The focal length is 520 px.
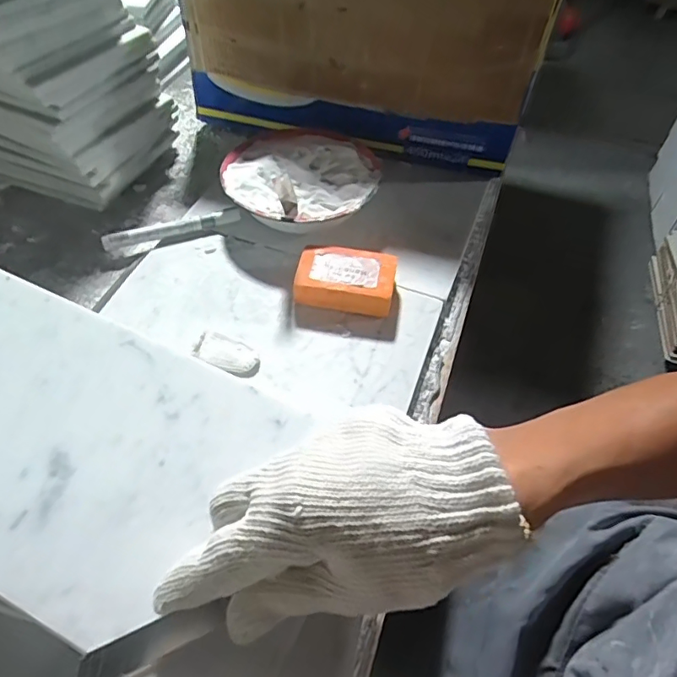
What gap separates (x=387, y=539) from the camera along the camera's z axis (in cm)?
19.3

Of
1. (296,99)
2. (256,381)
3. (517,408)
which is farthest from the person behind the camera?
(517,408)

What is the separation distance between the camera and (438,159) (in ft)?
2.12

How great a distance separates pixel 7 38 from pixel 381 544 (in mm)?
515

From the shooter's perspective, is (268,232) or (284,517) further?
(268,232)

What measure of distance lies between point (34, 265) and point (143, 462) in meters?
0.37

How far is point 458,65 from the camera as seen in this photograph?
57.2 centimetres

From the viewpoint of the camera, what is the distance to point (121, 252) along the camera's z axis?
0.56 meters

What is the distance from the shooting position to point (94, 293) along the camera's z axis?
0.53 metres

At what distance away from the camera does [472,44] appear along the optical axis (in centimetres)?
54.9

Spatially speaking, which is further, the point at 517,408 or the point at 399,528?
the point at 517,408

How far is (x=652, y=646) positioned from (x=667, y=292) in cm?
130.4

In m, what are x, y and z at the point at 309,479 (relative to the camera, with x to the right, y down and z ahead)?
(-0.011, 0.055, 0.204)

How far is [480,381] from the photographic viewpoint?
163.6cm

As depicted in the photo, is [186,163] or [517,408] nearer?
[186,163]

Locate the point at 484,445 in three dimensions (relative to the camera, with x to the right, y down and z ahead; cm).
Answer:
(5.9, 4.3, 21.1)

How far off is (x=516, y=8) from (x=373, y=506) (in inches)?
20.16

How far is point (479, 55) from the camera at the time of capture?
0.56 m

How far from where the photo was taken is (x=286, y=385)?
0.45 m

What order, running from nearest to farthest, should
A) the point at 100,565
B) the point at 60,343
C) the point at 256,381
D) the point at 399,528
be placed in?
the point at 399,528 → the point at 100,565 → the point at 60,343 → the point at 256,381

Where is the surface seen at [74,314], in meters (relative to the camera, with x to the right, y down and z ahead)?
(-0.172, -0.016, 0.342)

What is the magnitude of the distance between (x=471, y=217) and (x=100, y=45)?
43.4 cm

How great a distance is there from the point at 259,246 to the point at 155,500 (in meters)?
0.34
